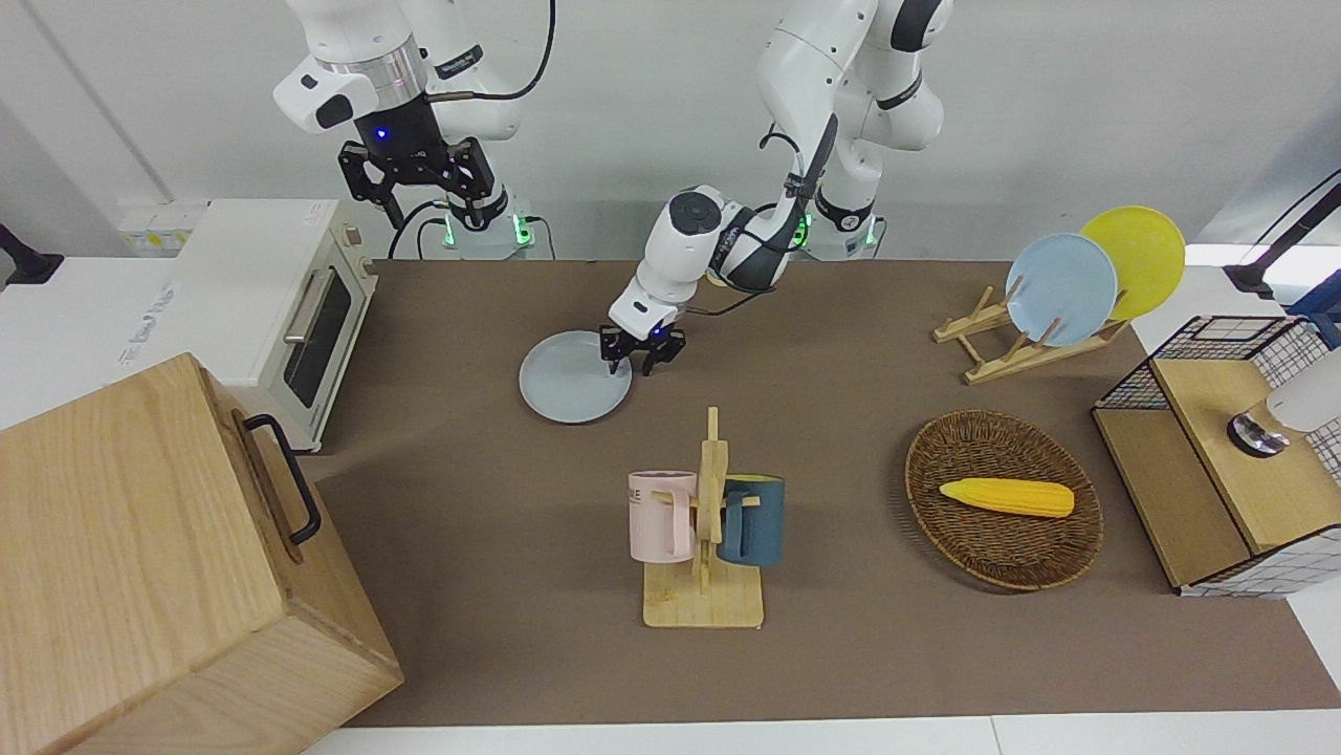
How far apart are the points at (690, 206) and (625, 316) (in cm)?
17.4
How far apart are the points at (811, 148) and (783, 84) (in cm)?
8.7
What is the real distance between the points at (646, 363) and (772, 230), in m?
0.323
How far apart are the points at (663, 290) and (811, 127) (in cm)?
28.6
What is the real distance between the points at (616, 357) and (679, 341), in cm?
10.5
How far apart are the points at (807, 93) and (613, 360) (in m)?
0.482
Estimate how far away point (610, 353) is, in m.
1.034
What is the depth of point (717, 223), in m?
0.817
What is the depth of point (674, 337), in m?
1.027
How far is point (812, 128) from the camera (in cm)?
83.2
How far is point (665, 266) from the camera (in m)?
0.843
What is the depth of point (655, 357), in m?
1.053
